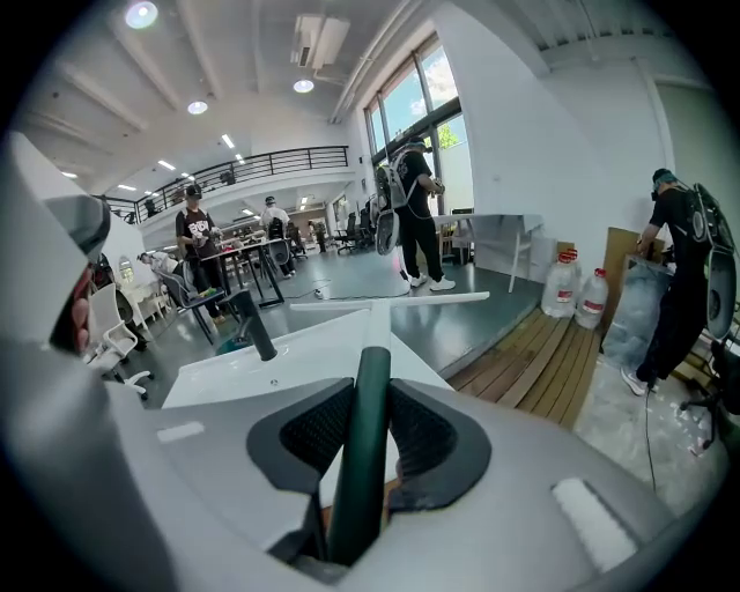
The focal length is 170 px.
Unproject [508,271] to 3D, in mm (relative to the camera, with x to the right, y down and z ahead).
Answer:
(1695, -254, 1834)

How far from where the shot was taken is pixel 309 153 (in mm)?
4731

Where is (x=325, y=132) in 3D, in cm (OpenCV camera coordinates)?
(-162.8, -559.9, 473.8)

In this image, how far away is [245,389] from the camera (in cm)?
30.8

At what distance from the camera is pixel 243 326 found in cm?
29.1

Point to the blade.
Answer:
(393,302)

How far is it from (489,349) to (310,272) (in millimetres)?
3061

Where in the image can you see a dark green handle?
(368, 439)

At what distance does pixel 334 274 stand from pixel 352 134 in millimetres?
5239

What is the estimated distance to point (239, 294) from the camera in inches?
12.37

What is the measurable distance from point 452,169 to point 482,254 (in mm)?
1729

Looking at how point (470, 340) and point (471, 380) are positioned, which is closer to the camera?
point (471, 380)

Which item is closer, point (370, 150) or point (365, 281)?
point (365, 281)

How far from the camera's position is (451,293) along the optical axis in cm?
166.2

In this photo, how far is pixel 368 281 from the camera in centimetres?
230.5

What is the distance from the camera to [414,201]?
1.461 meters

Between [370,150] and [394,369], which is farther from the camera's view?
[370,150]

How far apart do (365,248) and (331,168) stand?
126.00 inches

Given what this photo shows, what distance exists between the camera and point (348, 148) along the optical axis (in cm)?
511.2
